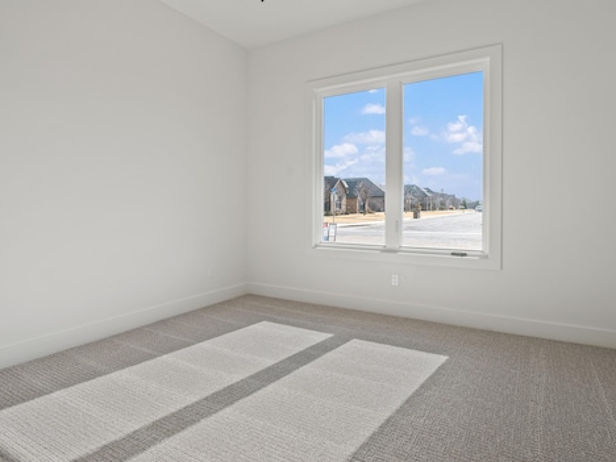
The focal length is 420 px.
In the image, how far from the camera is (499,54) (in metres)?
3.50

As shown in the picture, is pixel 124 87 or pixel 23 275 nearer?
pixel 23 275

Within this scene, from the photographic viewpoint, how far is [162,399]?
2.27 m

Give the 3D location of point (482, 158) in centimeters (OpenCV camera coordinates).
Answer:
(149, -63, 372)

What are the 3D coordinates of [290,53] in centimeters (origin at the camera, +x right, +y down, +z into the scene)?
(-20, -194, 452)

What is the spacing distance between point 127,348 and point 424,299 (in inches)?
100

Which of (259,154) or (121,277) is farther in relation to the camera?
(259,154)

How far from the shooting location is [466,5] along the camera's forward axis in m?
3.61

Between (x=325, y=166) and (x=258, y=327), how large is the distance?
1867 millimetres

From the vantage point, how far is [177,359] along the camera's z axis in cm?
284

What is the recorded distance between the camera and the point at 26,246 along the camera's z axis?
108 inches

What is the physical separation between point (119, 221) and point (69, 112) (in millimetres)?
921

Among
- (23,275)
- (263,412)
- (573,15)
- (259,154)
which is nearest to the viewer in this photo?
(263,412)

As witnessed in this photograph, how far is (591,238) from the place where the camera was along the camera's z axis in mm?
3269

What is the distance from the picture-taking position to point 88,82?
3079 mm

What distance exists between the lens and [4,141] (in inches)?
102

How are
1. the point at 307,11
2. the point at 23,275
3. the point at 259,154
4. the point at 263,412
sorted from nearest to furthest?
the point at 263,412 < the point at 23,275 < the point at 307,11 < the point at 259,154

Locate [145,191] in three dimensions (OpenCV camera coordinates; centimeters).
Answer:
(-143, -35, 361)

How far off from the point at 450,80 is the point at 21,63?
3395 mm

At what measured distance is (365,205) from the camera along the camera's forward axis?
4322 mm

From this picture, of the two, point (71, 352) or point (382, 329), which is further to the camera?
point (382, 329)

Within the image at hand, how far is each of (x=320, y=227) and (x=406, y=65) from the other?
1.80 metres

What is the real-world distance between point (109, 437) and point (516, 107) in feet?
11.7
